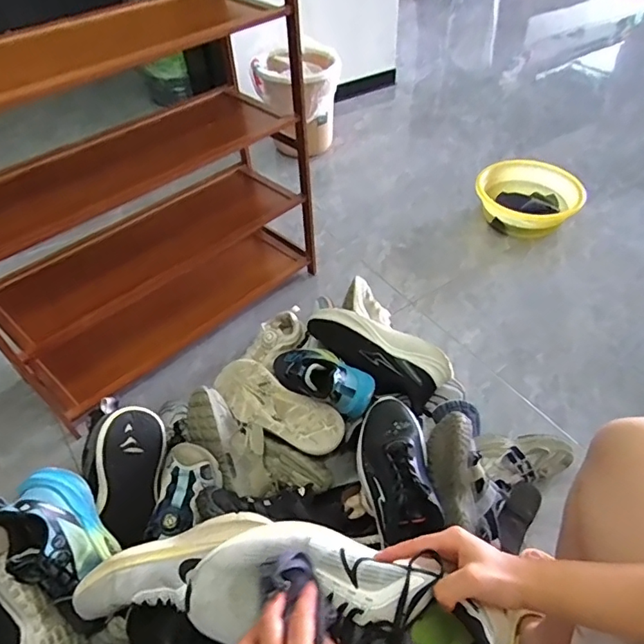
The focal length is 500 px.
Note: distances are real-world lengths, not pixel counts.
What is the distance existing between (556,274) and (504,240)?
17.9 centimetres

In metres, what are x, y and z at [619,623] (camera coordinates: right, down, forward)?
(0.236, 0.239, 0.365)

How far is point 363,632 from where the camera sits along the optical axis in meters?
0.413

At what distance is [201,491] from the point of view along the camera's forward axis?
29.88 inches

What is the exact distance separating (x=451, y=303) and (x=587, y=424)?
41.6cm

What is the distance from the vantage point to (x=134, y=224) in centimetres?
110.7

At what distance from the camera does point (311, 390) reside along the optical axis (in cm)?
88.2

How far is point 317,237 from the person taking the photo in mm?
1414

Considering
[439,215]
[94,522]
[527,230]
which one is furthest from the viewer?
[439,215]

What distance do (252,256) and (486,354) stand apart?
23.50 inches

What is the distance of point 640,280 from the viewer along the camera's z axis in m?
1.257

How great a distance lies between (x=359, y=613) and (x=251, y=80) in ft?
4.999

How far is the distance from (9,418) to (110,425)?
0.419m

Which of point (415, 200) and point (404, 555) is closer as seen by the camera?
point (404, 555)

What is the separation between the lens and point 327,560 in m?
0.443

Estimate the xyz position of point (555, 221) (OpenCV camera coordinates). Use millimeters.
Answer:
(622, -265, 1306)

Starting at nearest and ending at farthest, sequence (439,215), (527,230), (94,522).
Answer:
(94,522) < (527,230) < (439,215)

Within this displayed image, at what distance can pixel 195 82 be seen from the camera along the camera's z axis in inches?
71.74

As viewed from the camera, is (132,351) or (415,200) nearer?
(132,351)

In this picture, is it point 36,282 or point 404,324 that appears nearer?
point 36,282

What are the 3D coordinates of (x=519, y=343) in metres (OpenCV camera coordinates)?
(0.445, 0.048, 1.093)

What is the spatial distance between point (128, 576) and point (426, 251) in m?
1.010

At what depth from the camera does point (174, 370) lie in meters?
1.106
